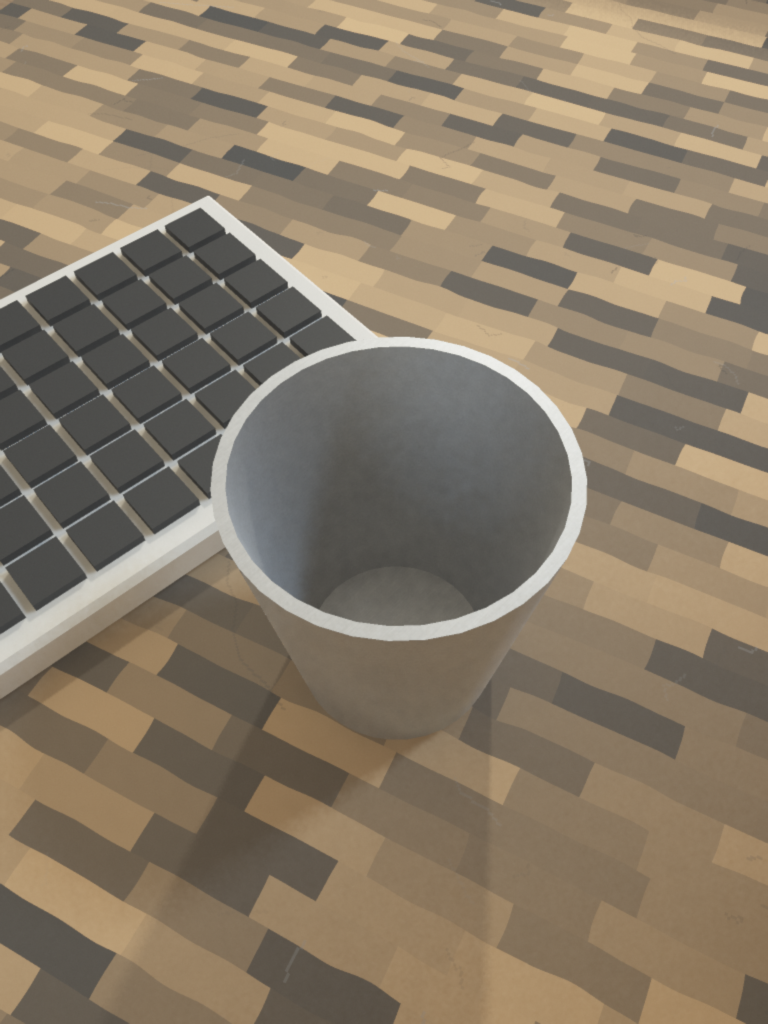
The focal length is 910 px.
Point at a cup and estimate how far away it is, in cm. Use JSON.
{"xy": [398, 521], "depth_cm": 25.2}
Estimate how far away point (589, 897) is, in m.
0.22
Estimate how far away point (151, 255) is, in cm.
32.5
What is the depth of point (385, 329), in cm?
32.7
